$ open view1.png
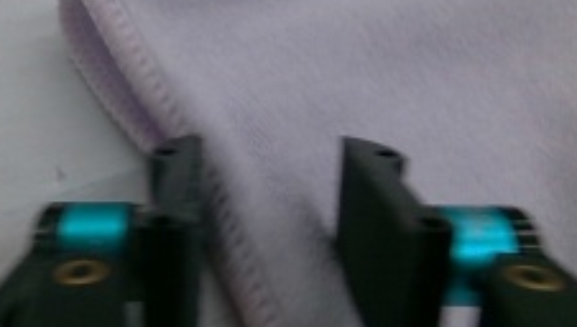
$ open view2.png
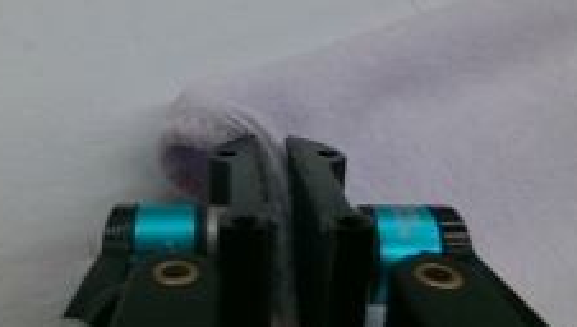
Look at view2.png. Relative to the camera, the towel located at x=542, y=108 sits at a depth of 6.8 in.
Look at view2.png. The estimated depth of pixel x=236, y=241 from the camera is 3.0 in.
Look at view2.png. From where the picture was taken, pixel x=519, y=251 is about 5.1 in away.
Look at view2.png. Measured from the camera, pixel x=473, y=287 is 2.8 in away.
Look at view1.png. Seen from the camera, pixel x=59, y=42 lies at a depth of 4.8 in.
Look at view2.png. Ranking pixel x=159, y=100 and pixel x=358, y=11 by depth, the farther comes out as pixel x=358, y=11.
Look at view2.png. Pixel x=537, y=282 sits 4.9 in from the camera.
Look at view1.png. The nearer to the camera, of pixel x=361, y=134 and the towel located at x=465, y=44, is pixel x=361, y=134.
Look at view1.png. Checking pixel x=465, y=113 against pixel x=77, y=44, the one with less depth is pixel x=77, y=44.
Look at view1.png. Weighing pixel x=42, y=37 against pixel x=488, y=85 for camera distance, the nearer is pixel x=42, y=37.
